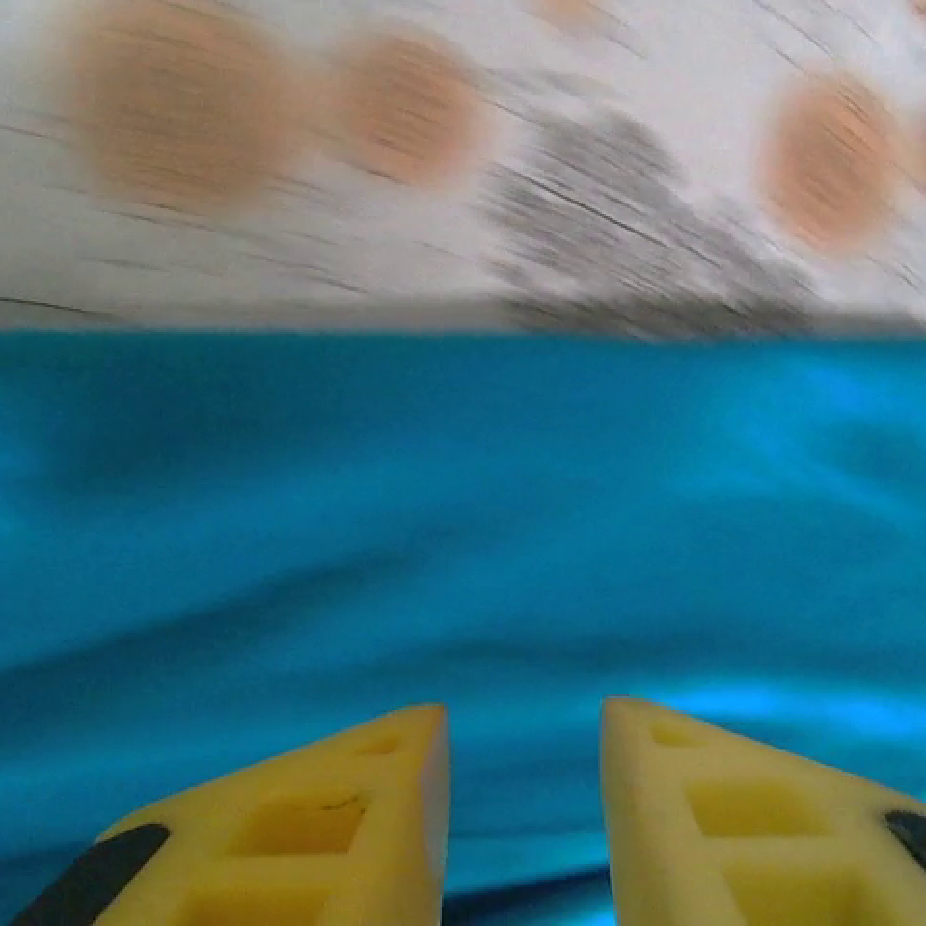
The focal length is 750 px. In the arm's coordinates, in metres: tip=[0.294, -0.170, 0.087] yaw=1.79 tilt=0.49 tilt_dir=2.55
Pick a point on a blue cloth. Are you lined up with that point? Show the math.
Blue cloth: pixel (506, 523)
Going straight down, the gripper lands at: (405, 594)
Gap right in the image ≈ 0.022 m
Gap up in the image ≈ 0.013 m
Image right, in the arm's axes = (cos(yaw), sin(yaw)) = (cos(1.79), sin(1.79)) = (-0.217, 0.976)
Image up, in the arm's axes = (-sin(yaw), cos(yaw)) = (-0.976, -0.217)
Move = gap right * image right + gap up * image up = 0.022 * (-0.217, 0.976) + 0.013 * (-0.976, -0.217) = (-0.017, 0.019) m
Goal = tip + move = (0.294, -0.170) + (-0.017, 0.019) = (0.277, -0.151) m
Distance to move = sqrt((-0.017)^2 + 0.019^2) = 0.025 m
Lined up (within 0.02 m)? 0.025 >= 0.02, so no
